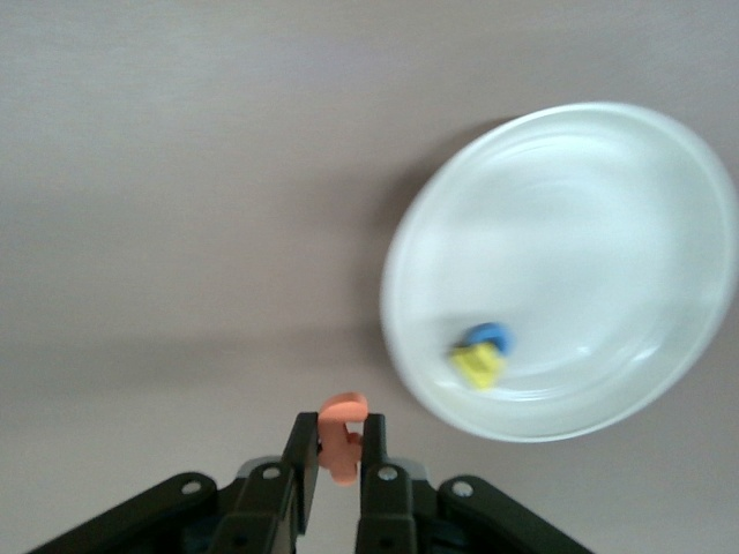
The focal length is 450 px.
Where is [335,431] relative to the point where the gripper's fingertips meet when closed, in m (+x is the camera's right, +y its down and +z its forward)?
(-0.002, -0.008, -0.012)

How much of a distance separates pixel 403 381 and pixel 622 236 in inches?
6.24

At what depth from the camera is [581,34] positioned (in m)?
0.23

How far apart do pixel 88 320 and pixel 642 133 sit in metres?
0.32

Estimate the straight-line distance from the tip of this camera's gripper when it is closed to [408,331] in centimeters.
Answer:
10.3

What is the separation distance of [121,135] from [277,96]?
8.3 cm

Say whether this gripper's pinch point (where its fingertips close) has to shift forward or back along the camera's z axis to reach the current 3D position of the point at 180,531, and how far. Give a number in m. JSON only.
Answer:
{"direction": "back", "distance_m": 0.063}

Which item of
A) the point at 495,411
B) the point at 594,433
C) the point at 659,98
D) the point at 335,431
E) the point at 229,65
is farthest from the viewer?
the point at 594,433

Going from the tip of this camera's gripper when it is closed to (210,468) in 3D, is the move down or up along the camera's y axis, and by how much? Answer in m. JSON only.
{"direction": "down", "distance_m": 0.067}

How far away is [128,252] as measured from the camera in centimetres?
24.7

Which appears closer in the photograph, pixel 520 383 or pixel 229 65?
pixel 229 65

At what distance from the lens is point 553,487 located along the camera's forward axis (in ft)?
1.07

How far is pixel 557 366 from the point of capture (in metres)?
0.29

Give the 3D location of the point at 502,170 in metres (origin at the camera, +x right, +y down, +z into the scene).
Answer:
(0.070, -0.059, 0.240)

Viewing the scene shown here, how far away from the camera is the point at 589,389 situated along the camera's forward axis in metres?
0.29

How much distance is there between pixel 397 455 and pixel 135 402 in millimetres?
174

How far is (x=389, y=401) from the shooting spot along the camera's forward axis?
291 millimetres

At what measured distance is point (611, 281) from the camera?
0.27 m

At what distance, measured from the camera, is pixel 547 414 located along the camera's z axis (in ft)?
0.94

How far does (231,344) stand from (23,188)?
13.7cm

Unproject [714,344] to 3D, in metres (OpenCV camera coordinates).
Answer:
(0.227, 0.044, 0.294)

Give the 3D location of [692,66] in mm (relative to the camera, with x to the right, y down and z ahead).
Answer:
(171, -114, 237)

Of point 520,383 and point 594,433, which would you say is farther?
point 594,433

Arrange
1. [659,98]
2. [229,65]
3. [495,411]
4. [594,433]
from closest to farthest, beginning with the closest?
[229,65] → [659,98] → [495,411] → [594,433]

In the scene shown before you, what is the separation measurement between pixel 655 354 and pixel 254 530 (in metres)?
0.28

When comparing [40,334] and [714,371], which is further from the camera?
[714,371]

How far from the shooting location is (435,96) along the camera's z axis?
0.23 metres
